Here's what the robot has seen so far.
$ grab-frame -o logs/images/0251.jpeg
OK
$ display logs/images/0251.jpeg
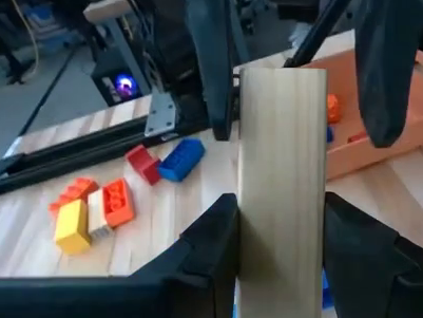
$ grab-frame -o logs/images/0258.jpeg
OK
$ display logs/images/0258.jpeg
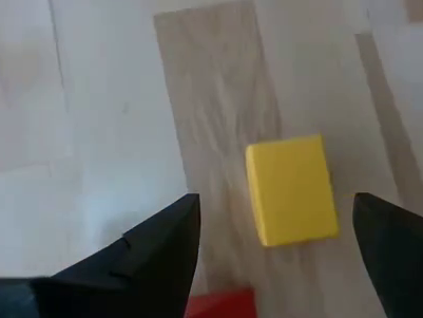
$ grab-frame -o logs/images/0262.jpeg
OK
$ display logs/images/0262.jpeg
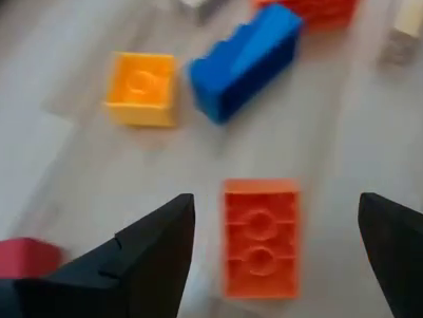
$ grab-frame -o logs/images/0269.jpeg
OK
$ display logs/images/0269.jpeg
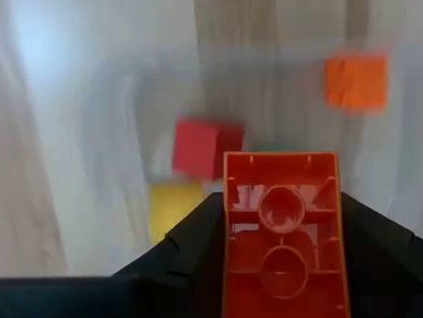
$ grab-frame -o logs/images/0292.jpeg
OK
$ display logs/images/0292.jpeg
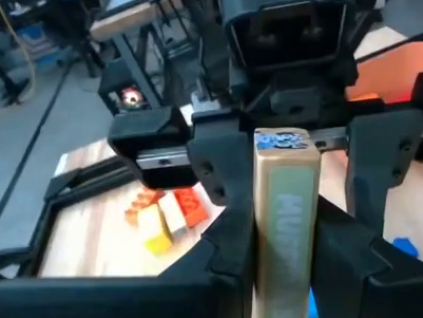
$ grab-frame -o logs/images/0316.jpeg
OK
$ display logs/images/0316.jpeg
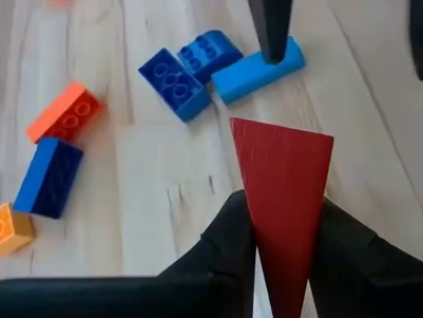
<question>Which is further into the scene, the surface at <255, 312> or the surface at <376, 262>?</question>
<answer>surface at <255, 312></answer>
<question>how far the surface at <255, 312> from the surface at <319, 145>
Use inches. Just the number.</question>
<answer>7.1</answer>
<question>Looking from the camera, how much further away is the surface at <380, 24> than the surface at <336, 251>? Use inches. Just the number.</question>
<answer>7.8</answer>
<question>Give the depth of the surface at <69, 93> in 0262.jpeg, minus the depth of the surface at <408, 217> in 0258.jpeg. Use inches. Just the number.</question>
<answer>4.7</answer>
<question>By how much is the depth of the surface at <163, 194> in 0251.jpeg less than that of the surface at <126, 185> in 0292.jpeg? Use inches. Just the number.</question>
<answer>6.1</answer>
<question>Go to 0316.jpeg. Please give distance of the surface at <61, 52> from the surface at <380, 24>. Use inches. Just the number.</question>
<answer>12.8</answer>
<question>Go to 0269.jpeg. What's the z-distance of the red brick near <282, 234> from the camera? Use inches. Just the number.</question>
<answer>3.4</answer>
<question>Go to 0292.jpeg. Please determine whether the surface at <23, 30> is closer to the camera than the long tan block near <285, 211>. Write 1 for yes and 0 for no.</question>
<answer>0</answer>
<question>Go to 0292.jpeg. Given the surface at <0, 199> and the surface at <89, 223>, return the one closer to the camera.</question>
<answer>surface at <89, 223></answer>
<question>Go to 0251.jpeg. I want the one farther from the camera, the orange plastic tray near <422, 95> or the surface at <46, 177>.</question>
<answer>surface at <46, 177></answer>
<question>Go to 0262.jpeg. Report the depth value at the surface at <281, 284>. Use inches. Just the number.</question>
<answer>5.3</answer>
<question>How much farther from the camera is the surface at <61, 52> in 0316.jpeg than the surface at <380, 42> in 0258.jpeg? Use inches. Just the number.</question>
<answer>9.1</answer>
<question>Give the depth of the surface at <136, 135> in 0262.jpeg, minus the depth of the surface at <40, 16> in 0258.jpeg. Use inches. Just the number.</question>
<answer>1.2</answer>
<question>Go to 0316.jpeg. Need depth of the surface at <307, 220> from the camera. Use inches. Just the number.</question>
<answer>3.2</answer>
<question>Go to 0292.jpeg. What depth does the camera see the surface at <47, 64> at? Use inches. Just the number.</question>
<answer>197.0</answer>
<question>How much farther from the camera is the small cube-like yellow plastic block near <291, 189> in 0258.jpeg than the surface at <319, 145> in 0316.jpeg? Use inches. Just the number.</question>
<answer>1.9</answer>
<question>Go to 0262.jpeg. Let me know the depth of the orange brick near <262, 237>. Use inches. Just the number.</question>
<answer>5.4</answer>
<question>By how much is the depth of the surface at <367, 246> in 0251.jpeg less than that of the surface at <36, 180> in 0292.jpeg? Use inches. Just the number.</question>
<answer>107.0</answer>
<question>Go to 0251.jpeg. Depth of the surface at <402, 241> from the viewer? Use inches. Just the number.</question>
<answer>2.7</answer>
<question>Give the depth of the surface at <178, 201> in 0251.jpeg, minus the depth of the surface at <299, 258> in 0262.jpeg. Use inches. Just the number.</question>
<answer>11.2</answer>
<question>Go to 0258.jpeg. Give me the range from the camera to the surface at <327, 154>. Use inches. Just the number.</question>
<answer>5.9</answer>
